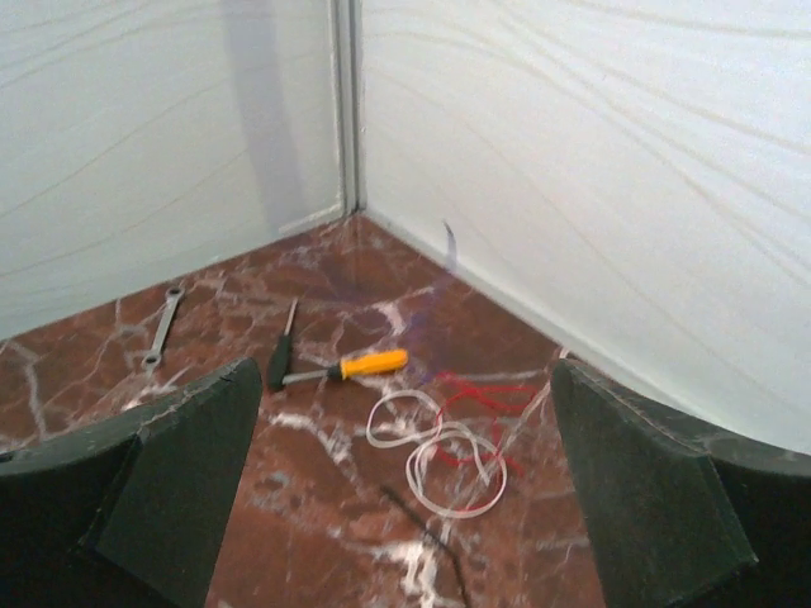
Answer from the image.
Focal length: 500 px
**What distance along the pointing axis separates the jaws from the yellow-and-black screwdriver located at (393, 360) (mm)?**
Only counting the approach direction, the yellow-and-black screwdriver located at (393, 360) is forward of the fingertip plane by 213 millimeters.

